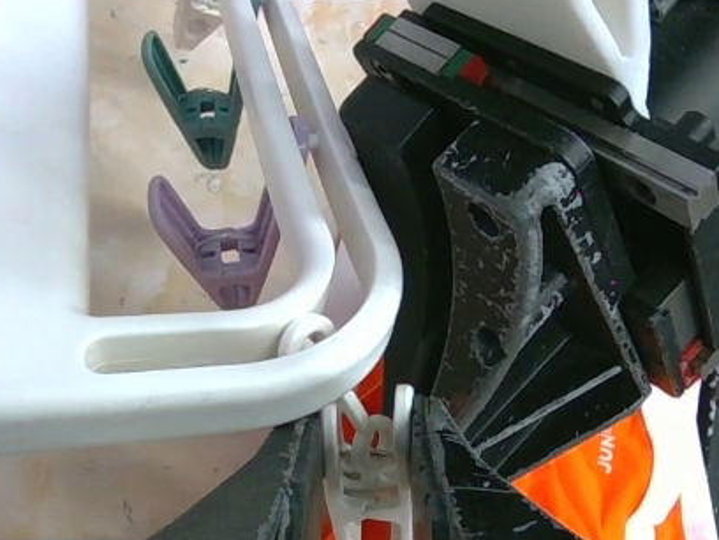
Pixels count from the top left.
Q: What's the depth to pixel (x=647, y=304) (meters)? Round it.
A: Approx. 0.15 m
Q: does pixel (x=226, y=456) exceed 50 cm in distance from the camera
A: No
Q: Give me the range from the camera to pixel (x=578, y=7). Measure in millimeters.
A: Approx. 115 mm
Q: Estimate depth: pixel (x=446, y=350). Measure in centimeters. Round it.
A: Approx. 16 cm
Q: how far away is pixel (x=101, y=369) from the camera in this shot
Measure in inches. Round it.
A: Approx. 5 in
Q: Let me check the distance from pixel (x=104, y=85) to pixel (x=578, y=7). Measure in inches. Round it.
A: Approx. 10 in
